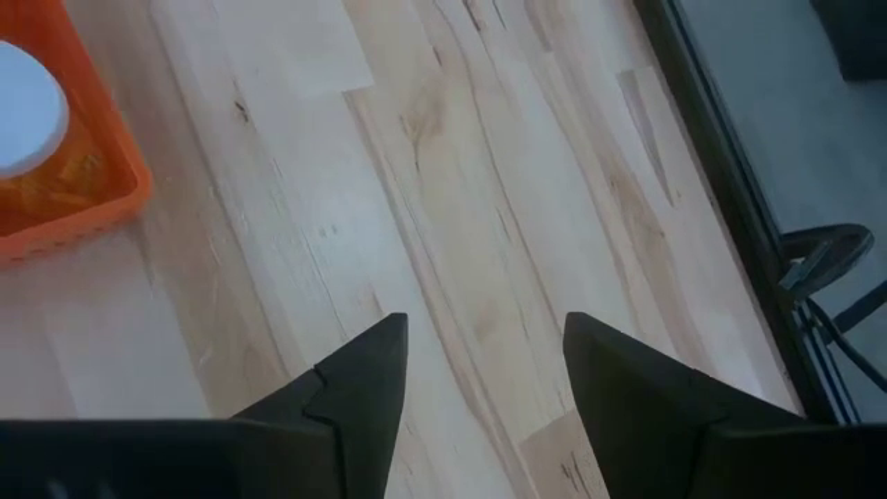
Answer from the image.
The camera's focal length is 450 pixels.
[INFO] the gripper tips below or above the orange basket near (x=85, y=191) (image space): below
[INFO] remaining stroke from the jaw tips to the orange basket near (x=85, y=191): 5.4 centimeters
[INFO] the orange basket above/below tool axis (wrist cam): 2.1 centimeters up
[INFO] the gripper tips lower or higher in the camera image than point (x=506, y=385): higher
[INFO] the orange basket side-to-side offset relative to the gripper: 13.4 centimeters left
